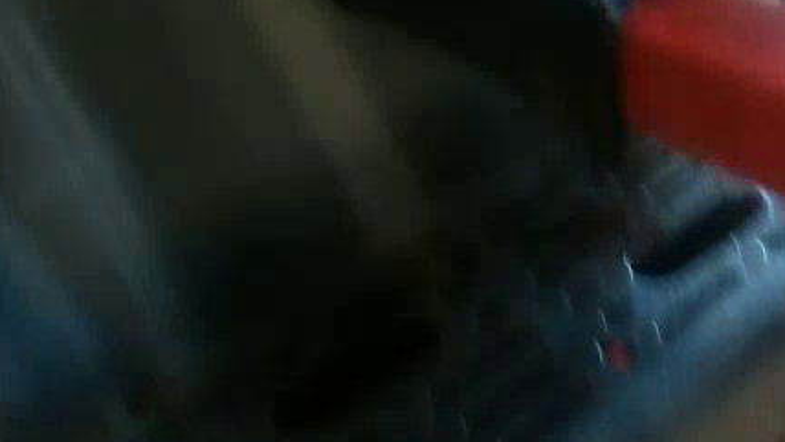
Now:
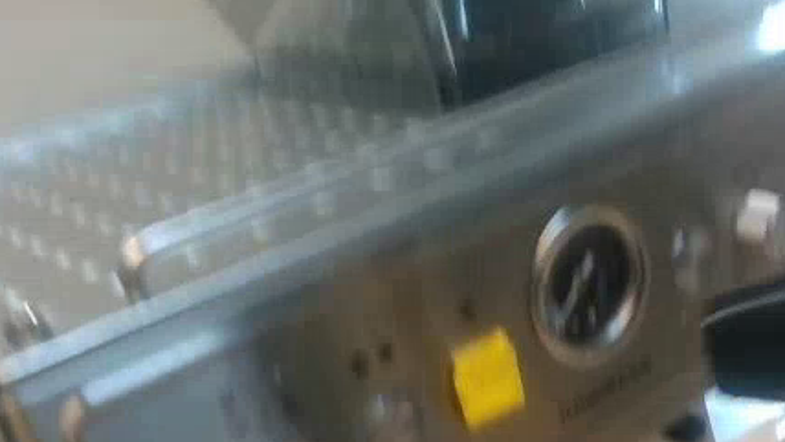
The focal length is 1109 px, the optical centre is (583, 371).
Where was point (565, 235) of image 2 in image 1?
out of view
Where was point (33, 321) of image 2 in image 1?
out of view
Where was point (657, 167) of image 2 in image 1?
out of view
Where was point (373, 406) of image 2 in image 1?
out of view
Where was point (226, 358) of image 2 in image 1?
out of view
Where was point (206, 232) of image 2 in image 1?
out of view
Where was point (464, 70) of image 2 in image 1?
out of view
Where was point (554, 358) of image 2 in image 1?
out of view
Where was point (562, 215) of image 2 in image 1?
out of view
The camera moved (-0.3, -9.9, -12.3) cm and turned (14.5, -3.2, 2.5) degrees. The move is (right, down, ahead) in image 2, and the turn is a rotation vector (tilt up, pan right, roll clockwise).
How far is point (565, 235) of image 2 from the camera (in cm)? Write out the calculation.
Same point in image 1: out of view, so can't triangulate
Depth ~ 30.9 cm
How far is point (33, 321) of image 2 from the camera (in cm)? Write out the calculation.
Same point in image 1: out of view, so can't triangulate
Depth ~ 22.9 cm
